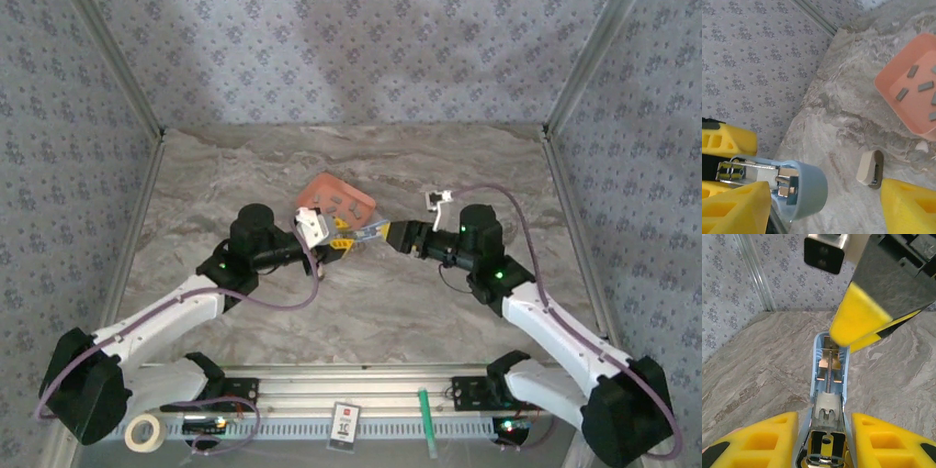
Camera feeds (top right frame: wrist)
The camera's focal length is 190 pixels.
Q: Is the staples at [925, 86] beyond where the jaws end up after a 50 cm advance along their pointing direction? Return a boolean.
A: False
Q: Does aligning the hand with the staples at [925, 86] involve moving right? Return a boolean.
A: True
